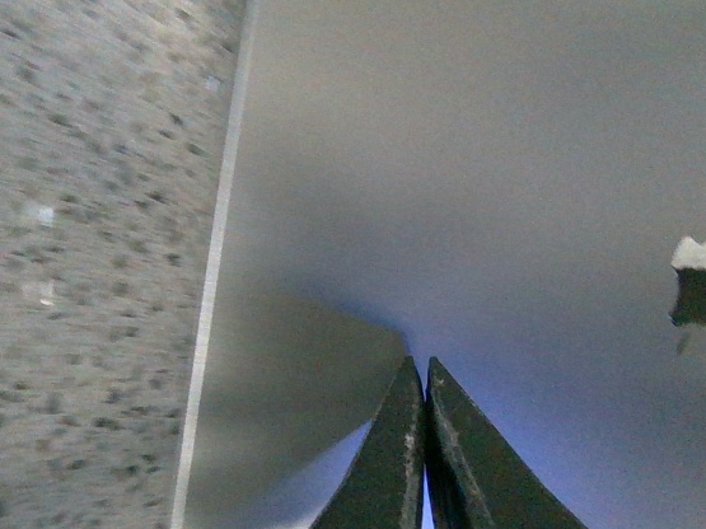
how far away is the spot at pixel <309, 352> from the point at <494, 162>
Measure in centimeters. 5.9
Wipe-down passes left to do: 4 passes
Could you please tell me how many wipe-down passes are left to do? 4 passes
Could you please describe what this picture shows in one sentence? A blurry close-up shows dark gripper tips over a smooth grey panel with a bluish sheen, with a speckled surface on the left and a small black-and-white item at the right edge.
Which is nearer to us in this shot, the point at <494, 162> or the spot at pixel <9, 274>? spot at pixel <9, 274>
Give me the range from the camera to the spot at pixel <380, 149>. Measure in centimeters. 10.0
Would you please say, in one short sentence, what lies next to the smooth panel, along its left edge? A speckled, stone-like surface lies next to the smooth panel on its left.
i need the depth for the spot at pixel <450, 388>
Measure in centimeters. 8.3
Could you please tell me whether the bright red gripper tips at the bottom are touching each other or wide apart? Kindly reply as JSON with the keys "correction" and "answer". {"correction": "The gripper tips are dark, nearly black, not bright red.", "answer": "They are close together at the tips, not wide apart."}
